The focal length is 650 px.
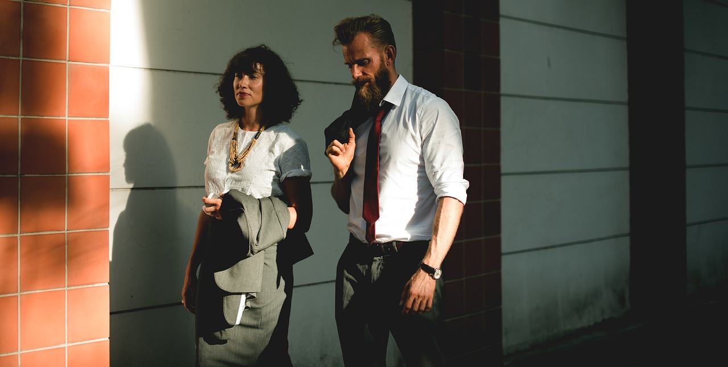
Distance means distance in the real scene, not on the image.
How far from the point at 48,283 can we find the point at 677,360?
4.18 m

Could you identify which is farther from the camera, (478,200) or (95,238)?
(478,200)

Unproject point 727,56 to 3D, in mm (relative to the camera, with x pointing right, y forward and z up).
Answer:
(4004, 7129, 1405)

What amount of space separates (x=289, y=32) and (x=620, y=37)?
11.5ft

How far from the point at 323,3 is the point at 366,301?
7.11ft

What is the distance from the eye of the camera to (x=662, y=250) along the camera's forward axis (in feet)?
20.0

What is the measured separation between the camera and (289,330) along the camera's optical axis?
12.9 feet

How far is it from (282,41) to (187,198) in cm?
110

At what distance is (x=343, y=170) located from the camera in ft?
8.68

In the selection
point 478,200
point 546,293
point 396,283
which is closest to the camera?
point 396,283

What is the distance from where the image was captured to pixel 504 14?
16.1ft

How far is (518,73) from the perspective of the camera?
5047 millimetres

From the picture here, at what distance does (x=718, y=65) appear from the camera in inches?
275

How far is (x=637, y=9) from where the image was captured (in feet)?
19.7

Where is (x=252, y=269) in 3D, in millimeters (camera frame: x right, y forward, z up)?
(-451, 2611, -347)

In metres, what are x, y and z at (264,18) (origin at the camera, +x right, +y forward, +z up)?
(-0.59, 3.82, 0.98)

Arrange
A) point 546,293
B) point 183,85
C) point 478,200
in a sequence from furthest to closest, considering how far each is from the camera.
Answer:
1. point 546,293
2. point 478,200
3. point 183,85

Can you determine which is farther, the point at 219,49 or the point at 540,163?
the point at 540,163

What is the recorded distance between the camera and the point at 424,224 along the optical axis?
2.58 meters

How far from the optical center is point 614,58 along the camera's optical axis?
5898 mm

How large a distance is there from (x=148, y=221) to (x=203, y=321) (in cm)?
98

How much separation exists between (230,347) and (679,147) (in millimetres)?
5094

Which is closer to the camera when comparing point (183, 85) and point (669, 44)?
point (183, 85)
